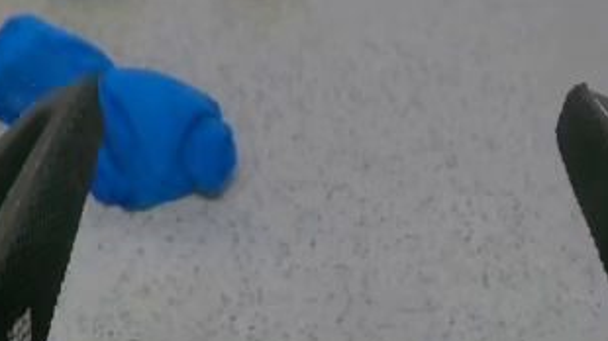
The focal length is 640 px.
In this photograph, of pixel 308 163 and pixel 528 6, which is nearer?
pixel 308 163

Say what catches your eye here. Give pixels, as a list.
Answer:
- blue cloth [108, 126]

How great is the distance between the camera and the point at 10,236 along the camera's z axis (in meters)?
0.080

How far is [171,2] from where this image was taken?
522 mm

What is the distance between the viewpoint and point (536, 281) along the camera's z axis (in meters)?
0.370

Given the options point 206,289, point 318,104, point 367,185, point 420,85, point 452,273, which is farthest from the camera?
point 420,85

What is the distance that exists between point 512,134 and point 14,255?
42.7 centimetres

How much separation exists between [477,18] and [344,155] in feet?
0.785

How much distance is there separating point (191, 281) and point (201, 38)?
22.7cm

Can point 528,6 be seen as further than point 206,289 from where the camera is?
Yes

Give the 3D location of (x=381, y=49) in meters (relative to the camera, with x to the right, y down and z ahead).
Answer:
(0.063, -0.098, 0.517)

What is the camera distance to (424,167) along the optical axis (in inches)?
16.68

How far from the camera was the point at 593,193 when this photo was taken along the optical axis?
0.109 metres

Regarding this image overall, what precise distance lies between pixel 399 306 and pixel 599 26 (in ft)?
1.289

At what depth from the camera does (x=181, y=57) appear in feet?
1.547

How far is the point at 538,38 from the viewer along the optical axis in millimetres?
564

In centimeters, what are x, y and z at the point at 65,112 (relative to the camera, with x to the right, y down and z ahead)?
(-3.8, -0.9, 10.1)

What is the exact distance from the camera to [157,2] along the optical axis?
52.0 centimetres
